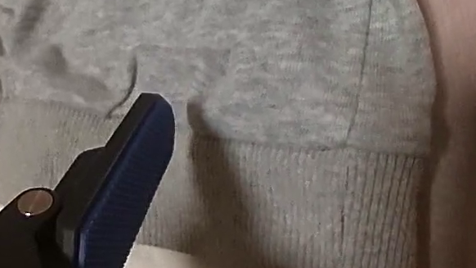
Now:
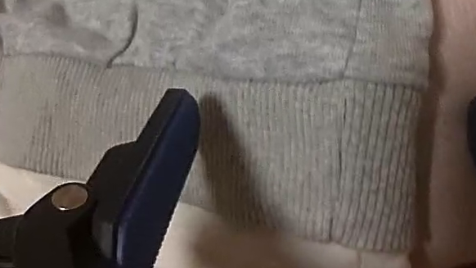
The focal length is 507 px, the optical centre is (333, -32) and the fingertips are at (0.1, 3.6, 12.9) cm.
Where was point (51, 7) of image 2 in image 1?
[48, 50]
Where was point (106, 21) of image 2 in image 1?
[105, 68]
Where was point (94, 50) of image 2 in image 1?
[94, 101]
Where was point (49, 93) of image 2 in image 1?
[49, 142]
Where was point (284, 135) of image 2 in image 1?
[286, 199]
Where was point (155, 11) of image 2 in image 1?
[155, 65]
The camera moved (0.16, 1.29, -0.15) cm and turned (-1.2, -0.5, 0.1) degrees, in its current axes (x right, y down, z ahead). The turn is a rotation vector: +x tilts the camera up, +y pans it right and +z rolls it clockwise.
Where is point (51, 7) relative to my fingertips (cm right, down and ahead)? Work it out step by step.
Match in image 1: (48, 50)
Lens distortion: too large to triangulate
Estimated depth ~ 16.7 cm
Right of the camera ~ -10.5 cm
Down from the camera ~ 1.4 cm
Offset = (right, down, depth) - fingertips = (-10.5, 1.4, 16.7) - (0.1, 3.6, 12.9) = (-10.6, -2.2, 3.8) cm
Between the fingers? no
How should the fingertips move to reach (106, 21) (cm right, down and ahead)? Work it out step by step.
Match in image 1: (105, 68)
Lens distortion: too large to triangulate
Estimated depth ~ 15.6 cm
Right of the camera ~ -7.6 cm
Down from the camera ~ 1.8 cm
Offset = (right, down, depth) - fingertips = (-7.6, 1.8, 15.6) - (0.1, 3.6, 12.9) = (-7.7, -1.8, 2.7) cm
Between the fingers? no
